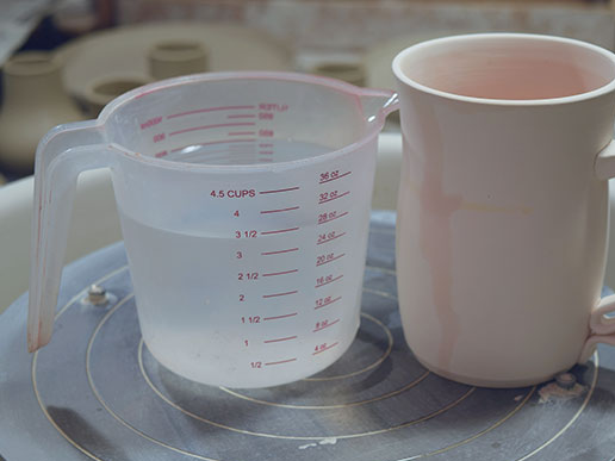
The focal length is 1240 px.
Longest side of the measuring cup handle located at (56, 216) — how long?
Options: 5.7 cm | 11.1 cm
11.1 cm
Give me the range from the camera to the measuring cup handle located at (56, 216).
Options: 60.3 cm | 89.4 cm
60.3 cm
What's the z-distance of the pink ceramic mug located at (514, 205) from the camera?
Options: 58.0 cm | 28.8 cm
58.0 cm
